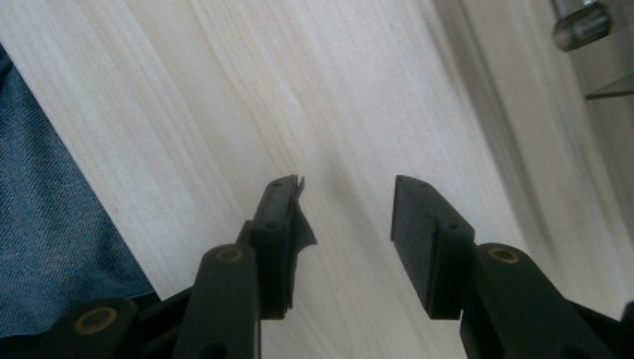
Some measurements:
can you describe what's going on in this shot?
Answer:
a black two-fingered gripper reaches in from the bottom over a pale, streaky wood-look surface. there's some blue denim at the left edge, and a shiny metal cylinder sits in the top right corner.
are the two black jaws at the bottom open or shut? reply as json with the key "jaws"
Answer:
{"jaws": "open"}
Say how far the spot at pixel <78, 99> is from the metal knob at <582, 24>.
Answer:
17.4 centimeters
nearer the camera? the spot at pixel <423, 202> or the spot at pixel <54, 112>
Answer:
the spot at pixel <423, 202>
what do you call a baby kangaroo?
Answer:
a joey
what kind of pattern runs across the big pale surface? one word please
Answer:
woodgrain
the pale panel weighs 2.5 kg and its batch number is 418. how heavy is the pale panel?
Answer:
the pale panel weighs 2.5 kg.
